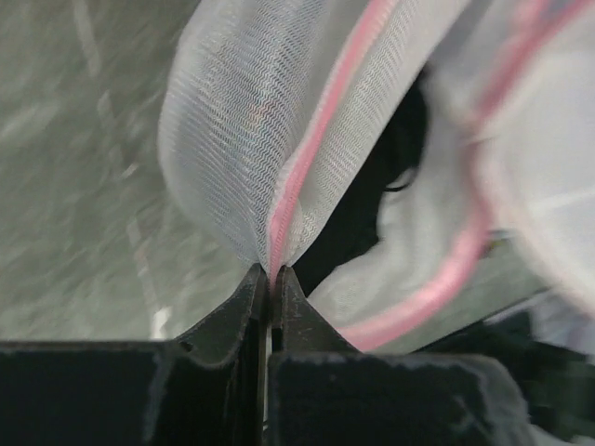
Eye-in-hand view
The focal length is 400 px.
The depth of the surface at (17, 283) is 29 centimetres.
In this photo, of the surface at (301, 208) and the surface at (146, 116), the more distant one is the surface at (146, 116).
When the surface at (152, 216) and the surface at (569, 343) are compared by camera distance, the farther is the surface at (569, 343).
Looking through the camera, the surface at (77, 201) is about 31 centimetres away.
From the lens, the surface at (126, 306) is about 33 centimetres away.
